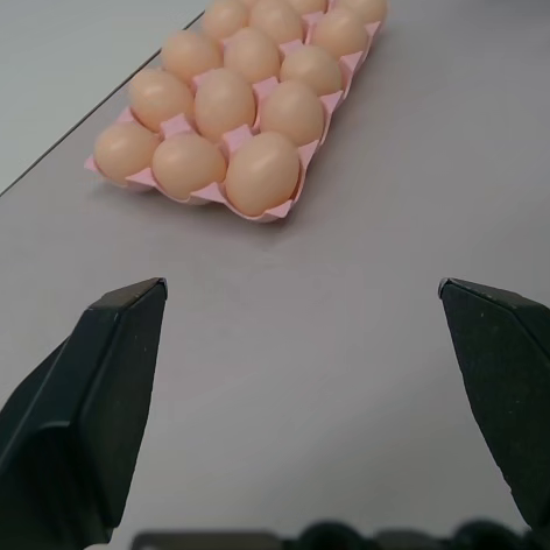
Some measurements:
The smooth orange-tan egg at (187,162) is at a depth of 25.7 centimetres.
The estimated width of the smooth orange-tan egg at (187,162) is 4.0 centimetres.
